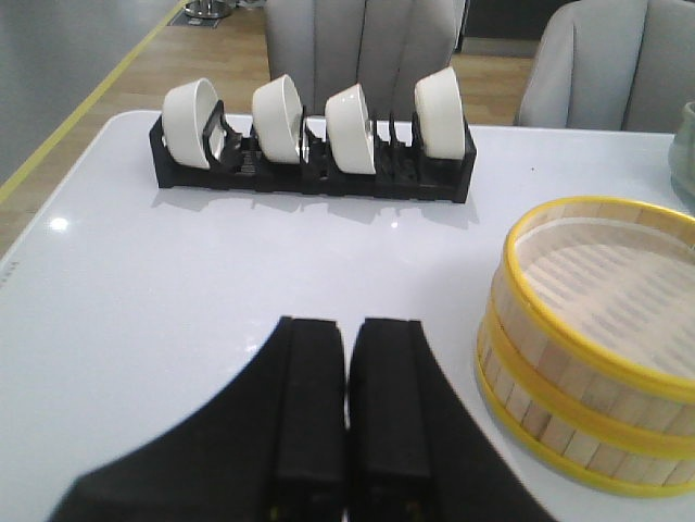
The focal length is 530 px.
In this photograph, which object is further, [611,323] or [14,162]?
[14,162]

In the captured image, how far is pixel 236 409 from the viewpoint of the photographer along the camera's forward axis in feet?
0.268

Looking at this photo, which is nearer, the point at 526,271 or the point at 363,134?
the point at 526,271

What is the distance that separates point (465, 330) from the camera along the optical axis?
0.527 m

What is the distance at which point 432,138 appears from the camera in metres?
0.662

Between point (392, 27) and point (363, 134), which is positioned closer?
point (363, 134)

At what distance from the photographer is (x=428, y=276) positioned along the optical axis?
0.587 meters

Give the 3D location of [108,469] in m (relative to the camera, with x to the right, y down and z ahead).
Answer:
(-0.030, 0.028, 0.066)

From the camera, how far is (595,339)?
396 mm

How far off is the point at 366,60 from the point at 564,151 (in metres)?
0.796

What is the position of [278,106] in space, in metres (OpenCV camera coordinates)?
(-0.085, -0.159, 0.650)

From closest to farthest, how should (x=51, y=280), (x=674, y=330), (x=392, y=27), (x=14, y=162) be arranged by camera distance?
(x=674, y=330), (x=51, y=280), (x=392, y=27), (x=14, y=162)

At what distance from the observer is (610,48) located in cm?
99.8

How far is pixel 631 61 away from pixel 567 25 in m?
0.152

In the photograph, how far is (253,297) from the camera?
54.7 cm

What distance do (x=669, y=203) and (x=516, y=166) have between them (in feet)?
0.670

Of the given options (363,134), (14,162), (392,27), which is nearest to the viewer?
(363,134)

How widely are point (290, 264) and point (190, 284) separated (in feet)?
0.352

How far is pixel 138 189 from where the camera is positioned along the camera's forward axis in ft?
2.250

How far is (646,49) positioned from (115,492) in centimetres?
118.0

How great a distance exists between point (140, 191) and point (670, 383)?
60.0 centimetres

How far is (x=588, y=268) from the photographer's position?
46.0 cm

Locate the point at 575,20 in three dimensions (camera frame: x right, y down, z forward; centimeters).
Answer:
(41.3, -39.5, 97.9)
